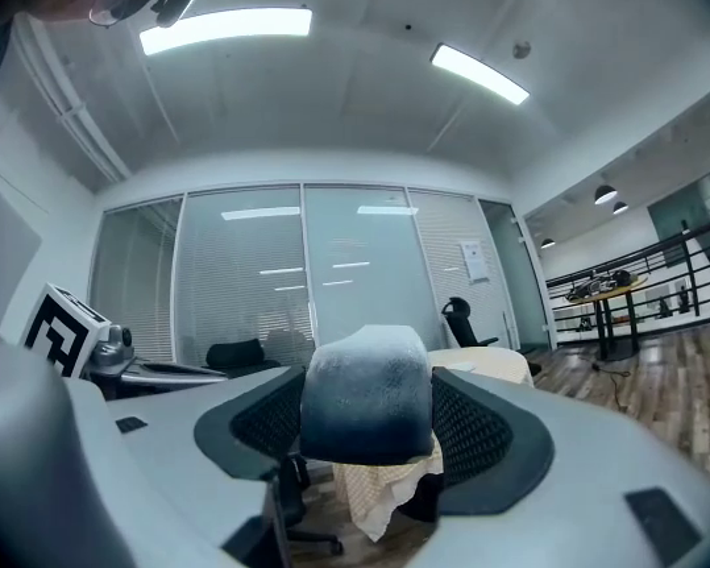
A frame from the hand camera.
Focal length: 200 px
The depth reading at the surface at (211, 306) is 4.3 ft.
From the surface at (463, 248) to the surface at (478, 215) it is 2.2 ft.
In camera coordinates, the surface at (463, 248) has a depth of 6.4 ft.
